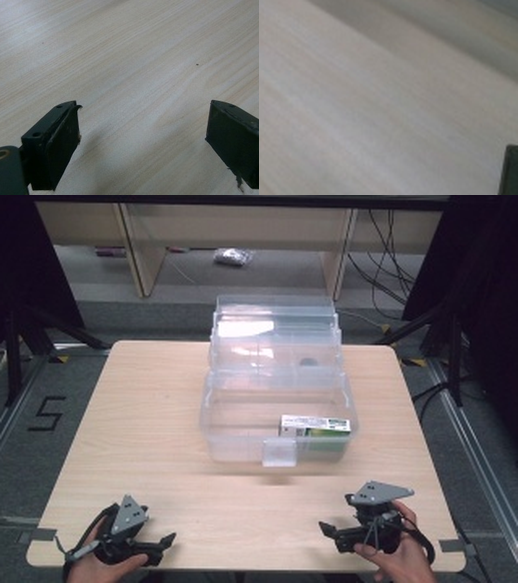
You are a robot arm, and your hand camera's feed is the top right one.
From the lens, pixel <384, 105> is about 17.6 cm away.
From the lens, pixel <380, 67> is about 18.7 cm away.
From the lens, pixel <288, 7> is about 20.7 cm away.
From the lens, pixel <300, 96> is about 17.6 cm away.
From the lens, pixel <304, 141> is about 16.4 cm away.
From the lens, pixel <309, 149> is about 16.2 cm away.
